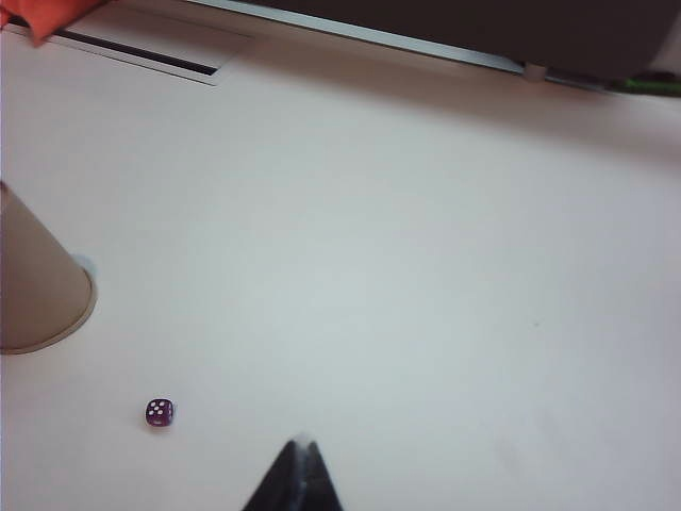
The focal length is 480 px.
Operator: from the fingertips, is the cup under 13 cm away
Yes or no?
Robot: No.
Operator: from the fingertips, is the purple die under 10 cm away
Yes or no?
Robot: No.
